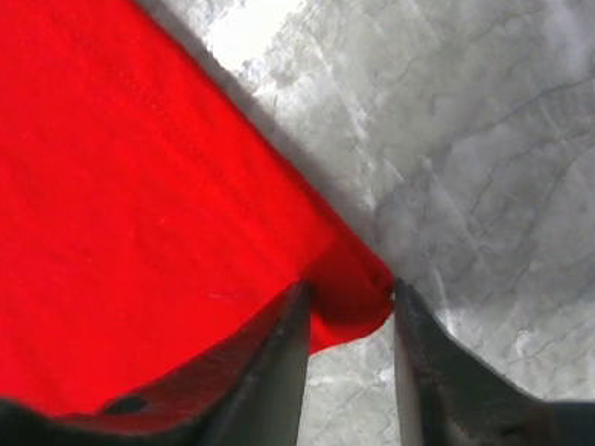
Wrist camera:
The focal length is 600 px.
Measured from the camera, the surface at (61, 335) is 187 millimetres away.
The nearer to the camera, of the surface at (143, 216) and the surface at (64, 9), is the surface at (64, 9).
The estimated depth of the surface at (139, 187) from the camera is 152 millimetres.
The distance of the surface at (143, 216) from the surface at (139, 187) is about 8 millimetres.
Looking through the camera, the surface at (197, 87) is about 136 millimetres away.
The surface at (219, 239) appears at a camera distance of 153 millimetres.
